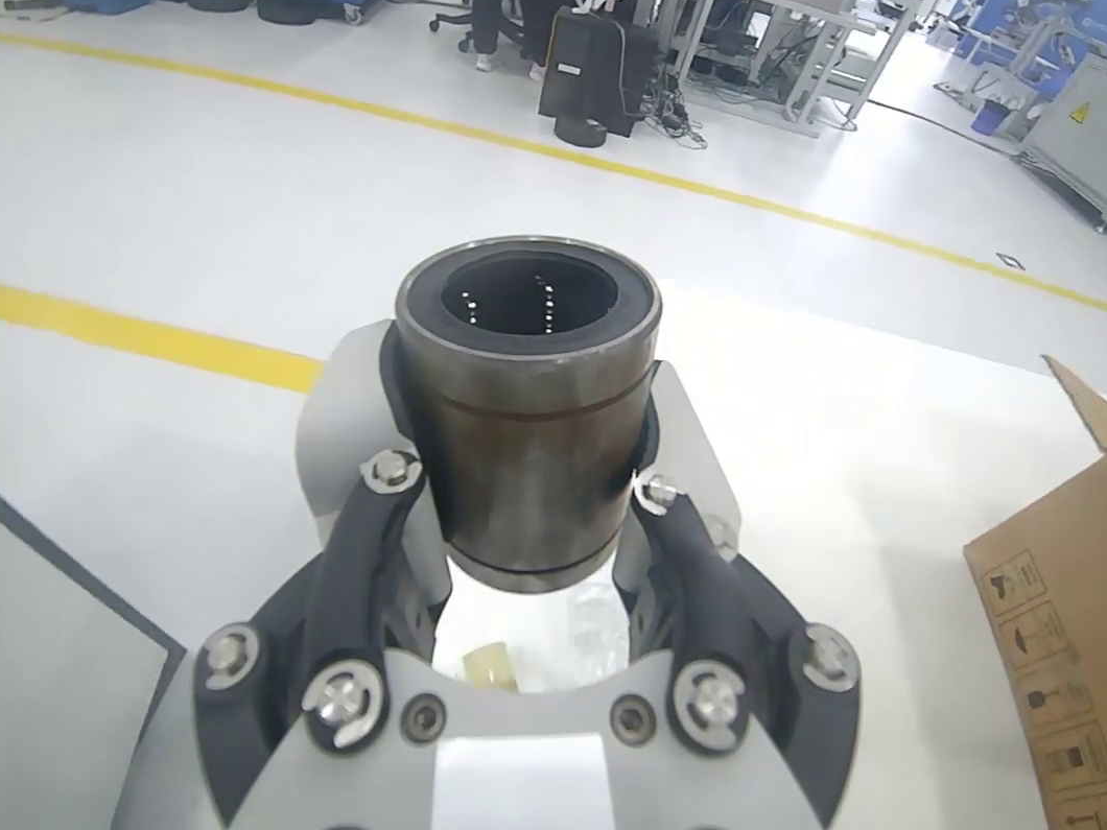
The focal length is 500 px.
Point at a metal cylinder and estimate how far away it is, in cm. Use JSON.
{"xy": [530, 342], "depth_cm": 8.5}
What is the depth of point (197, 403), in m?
1.036
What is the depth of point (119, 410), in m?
0.987
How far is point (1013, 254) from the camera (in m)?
2.553
